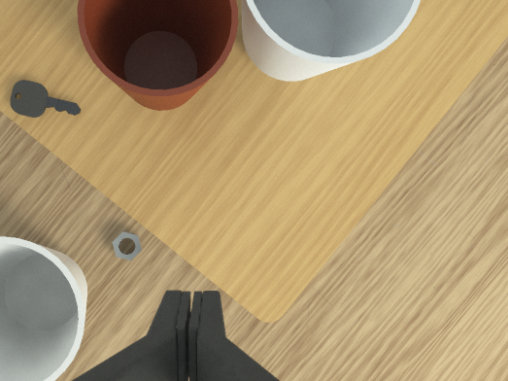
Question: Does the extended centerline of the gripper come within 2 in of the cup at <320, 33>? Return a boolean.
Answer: false

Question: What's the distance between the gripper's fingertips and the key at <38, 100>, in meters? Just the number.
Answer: 0.239

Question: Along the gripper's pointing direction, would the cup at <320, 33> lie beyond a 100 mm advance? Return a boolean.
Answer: true

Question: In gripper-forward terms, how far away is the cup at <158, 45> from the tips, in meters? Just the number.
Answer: 0.228

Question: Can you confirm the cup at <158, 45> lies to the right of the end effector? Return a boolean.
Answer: false

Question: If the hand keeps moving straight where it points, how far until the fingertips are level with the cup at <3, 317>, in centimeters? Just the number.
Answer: 16.3

